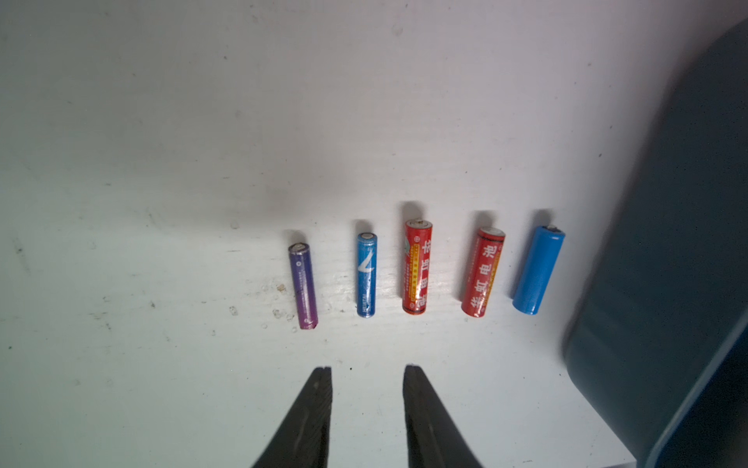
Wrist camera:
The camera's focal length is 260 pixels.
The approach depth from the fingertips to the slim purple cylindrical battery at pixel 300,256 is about 4.2cm.
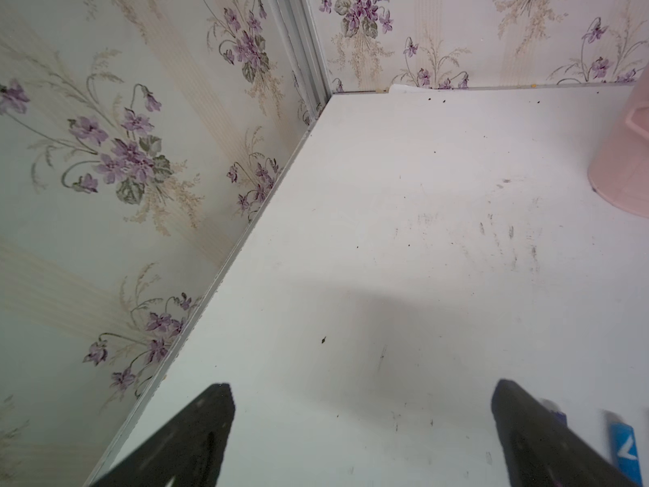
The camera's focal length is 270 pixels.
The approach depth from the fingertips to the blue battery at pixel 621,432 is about 3.1cm.
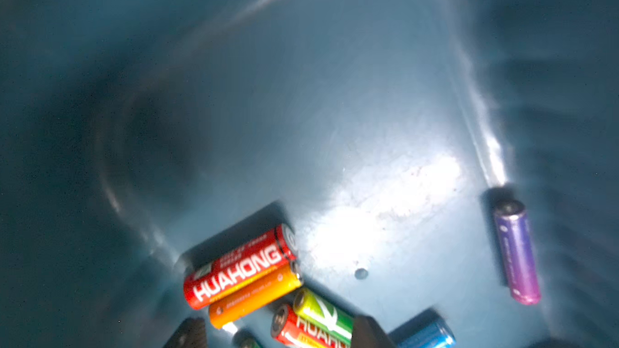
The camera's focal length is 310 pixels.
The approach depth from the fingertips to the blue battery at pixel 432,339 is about 2.5cm.
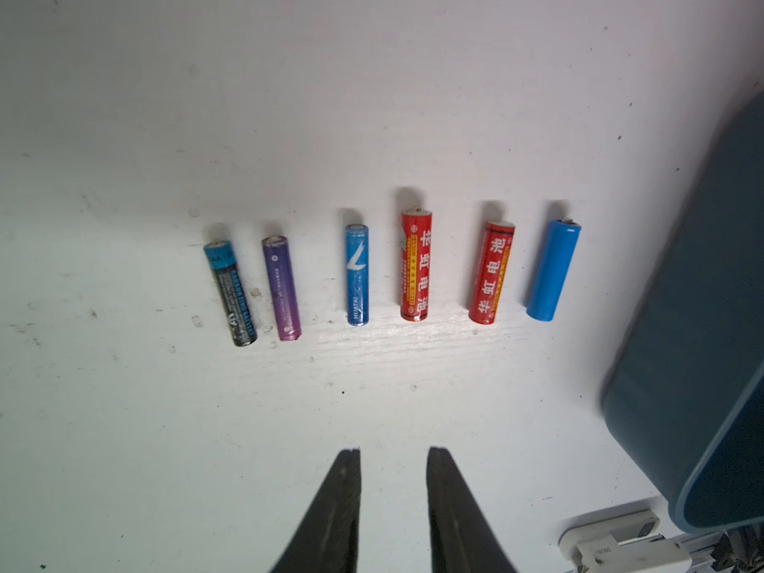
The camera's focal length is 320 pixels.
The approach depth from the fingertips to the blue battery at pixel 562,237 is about 8.4cm.
